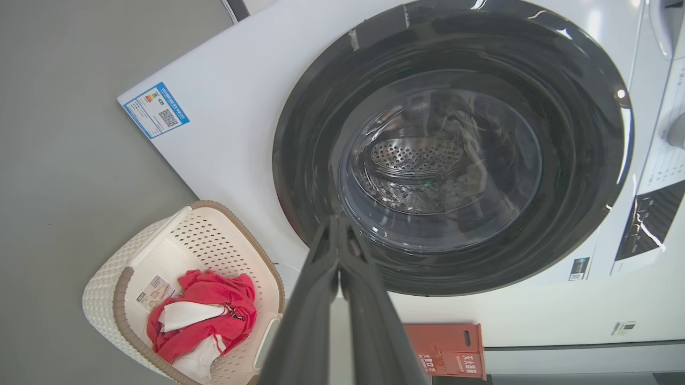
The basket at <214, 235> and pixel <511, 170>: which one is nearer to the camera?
Between the basket at <214, 235> and pixel <511, 170>, the one closer to the camera is pixel <511, 170>.
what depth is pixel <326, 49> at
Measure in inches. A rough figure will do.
Pixel <326, 49> has a depth from the camera of 12 inches.
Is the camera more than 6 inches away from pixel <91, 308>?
yes
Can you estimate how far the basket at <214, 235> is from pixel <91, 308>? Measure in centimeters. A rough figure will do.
Pixel <91, 308> and the basket at <214, 235> sit about 19 centimeters from each other.
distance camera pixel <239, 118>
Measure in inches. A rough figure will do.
The range from the camera to pixel <239, 118> is 16 inches.
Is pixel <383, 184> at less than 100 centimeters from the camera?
yes
